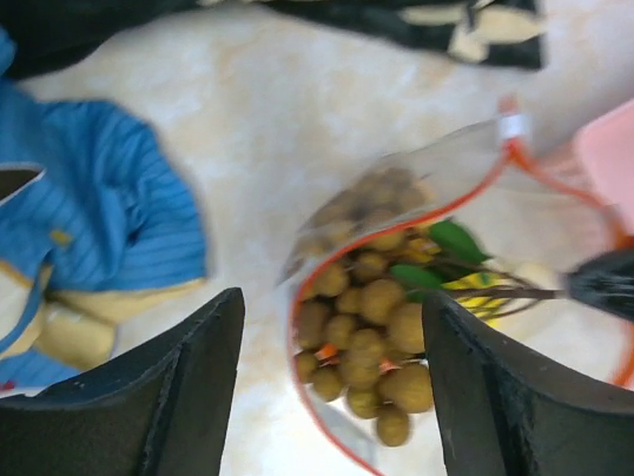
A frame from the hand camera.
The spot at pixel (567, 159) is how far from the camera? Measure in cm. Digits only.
37.1
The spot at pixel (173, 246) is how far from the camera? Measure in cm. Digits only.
37.9
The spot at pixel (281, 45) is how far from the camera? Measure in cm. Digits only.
42.5
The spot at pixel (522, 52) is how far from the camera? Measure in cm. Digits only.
43.3
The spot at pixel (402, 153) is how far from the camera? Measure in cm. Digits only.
42.6
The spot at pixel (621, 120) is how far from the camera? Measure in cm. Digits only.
44.6
